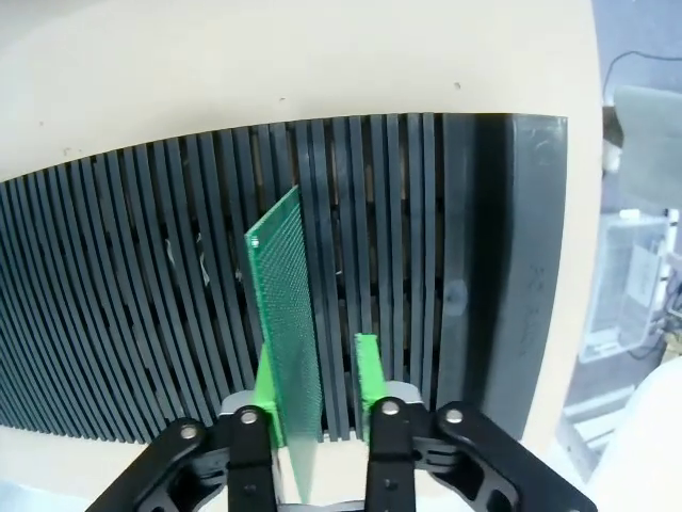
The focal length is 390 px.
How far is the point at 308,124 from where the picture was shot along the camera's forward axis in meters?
0.16

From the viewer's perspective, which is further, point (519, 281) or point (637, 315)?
point (637, 315)

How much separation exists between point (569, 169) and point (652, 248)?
1.43 meters

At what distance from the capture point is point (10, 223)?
15.8cm

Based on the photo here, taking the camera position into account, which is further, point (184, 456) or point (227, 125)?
point (227, 125)

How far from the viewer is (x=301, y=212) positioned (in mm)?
169

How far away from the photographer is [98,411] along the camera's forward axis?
0.664ft

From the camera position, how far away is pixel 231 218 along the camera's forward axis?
0.17 m

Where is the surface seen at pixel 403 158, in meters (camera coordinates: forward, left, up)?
(0.165, -0.027, 0.046)

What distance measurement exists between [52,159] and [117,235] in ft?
0.23

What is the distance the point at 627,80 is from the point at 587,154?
1.34 metres

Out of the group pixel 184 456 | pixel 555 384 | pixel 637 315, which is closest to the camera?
pixel 184 456

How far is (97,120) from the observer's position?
165 millimetres

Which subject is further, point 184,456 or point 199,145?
point 199,145

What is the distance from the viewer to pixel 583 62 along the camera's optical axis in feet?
0.56

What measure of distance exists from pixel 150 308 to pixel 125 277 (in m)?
0.02

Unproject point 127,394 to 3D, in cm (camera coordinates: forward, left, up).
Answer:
(19.8, 12.9, -7.8)

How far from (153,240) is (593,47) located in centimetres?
26.1

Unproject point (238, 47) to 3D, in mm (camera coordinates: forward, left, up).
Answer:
(160, 50, 103)

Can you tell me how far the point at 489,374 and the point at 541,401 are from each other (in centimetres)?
11.1

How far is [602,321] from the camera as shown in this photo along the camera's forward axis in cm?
124.1

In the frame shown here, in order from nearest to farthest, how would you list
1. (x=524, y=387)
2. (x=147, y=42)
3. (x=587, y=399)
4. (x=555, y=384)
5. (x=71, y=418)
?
(x=147, y=42) → (x=524, y=387) → (x=71, y=418) → (x=555, y=384) → (x=587, y=399)

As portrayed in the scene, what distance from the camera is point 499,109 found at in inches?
7.00
